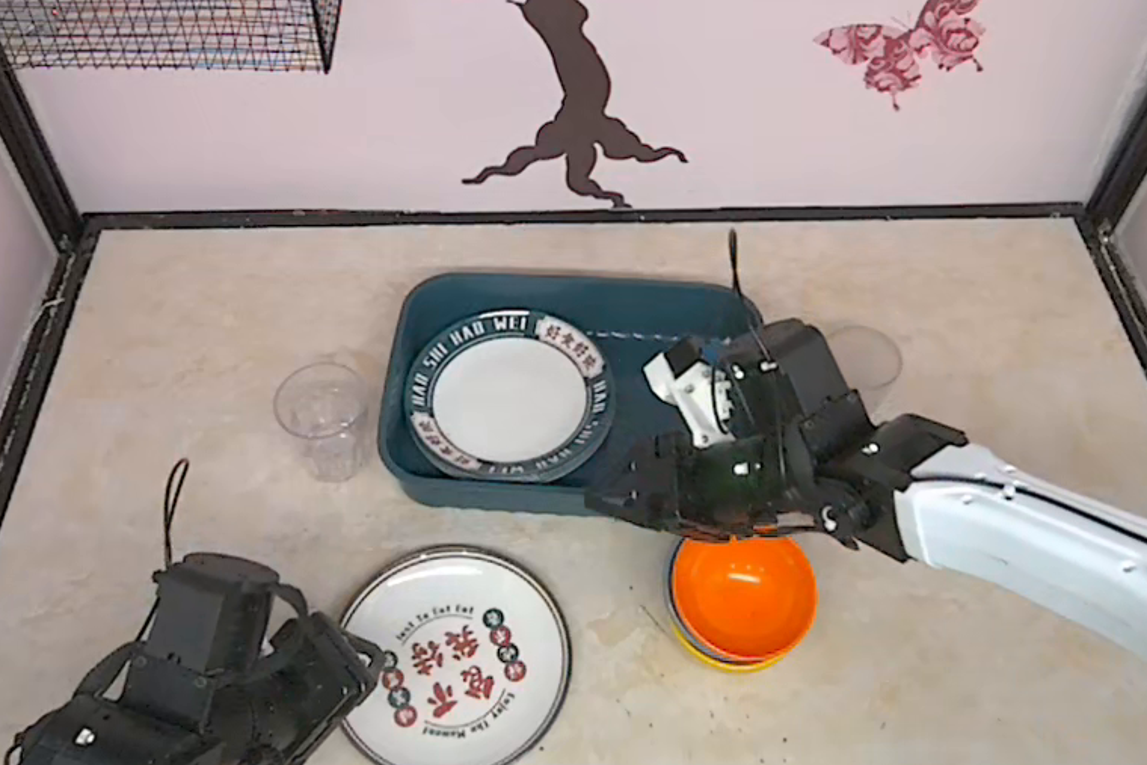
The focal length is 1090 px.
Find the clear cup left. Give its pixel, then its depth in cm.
(323, 402), 104.7 cm
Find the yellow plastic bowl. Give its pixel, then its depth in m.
(722, 664), 0.849 m
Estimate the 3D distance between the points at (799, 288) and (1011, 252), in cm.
24.6
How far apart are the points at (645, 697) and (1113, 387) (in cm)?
57.8
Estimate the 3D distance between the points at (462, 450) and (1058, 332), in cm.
63.5
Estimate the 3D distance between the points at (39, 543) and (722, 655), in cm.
61.8
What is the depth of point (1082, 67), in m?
1.158
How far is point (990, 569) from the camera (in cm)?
59.1
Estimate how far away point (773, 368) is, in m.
0.700
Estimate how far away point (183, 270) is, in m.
1.202
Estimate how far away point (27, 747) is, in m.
0.566
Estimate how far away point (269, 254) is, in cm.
121.7
